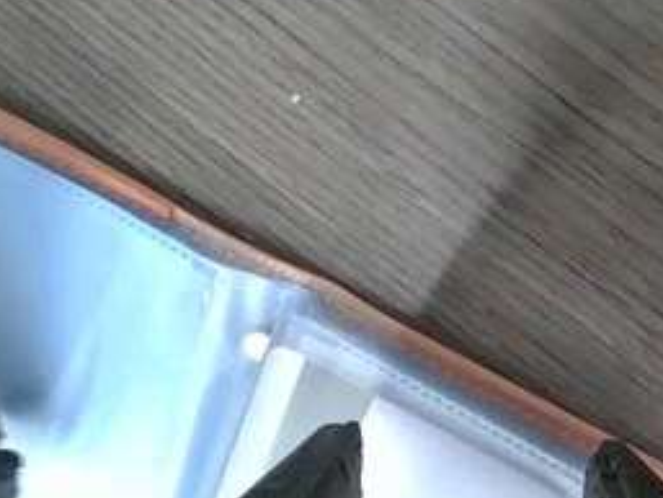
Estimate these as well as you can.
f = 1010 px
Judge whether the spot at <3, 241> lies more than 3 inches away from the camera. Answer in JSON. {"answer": true}
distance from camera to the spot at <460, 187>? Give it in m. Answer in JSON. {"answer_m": 0.158}
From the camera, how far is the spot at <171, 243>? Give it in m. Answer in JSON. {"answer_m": 0.174}
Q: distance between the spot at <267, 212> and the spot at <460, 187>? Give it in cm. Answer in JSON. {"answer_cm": 3.4}
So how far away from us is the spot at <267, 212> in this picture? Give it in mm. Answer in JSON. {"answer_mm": 173}
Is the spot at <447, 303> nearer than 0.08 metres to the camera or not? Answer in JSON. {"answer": false}
